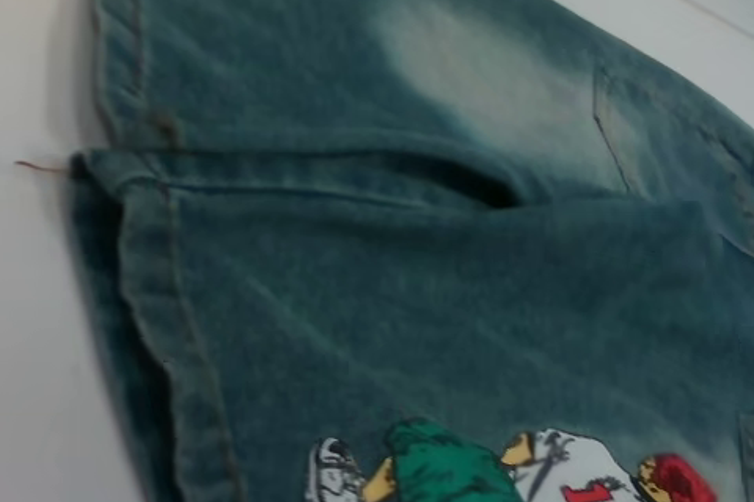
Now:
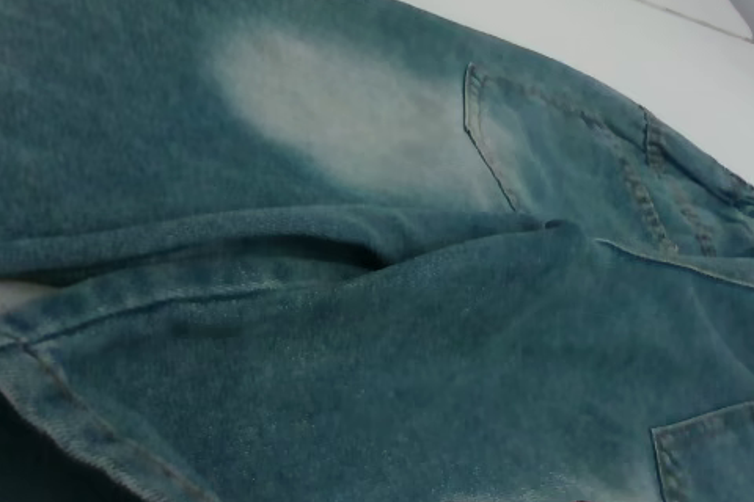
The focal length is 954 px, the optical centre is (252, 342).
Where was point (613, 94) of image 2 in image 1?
[732, 115]
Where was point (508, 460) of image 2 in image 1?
[607, 406]
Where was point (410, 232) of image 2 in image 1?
[543, 186]
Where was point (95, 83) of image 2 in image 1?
[276, 19]
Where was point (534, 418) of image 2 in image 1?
[634, 376]
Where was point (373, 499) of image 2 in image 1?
[486, 409]
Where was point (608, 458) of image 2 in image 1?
[697, 427]
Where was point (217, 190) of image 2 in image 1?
[372, 127]
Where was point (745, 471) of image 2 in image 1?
out of view
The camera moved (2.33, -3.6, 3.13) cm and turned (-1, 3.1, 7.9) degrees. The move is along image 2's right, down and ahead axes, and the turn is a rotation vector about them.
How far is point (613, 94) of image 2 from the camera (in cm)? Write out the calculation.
Same point in image 1: (732, 115)
Lens distortion: small
Without the rotation = (732, 115) rotated by (1, -3.1, -7.9) degrees = (635, 44)
Shift in y = 44 - 94 = -50 px
Pixels from centre = 44 - 342 = -298 px
Depth = (focal length · move down - pixels from centre · move ahead) / shift = (954 · (-3.6) - (-298) · 3.13) / (-50) = (-3434.4 - (-932.74)) / (-50) = -2501.66 / (-50) = 50.0 cm
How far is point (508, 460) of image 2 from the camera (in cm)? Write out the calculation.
Same point in image 1: (607, 406)
Lens distortion: small
Without the rotation = (607, 406) rotated by (1, -3.1, -7.9) degrees = (553, 343)
Shift in y = 343 - 460 = -117 px
Pixels from centre = 343 - 342 = 1 px
Depth = (focal length · move down - pixels from centre · move ahead) / shift = (954 · (-3.6) - 1 · 3.13) / (-117) = (-3434.4 - 3.13) / (-117) = -3437.53 / (-117) = 29.4 cm
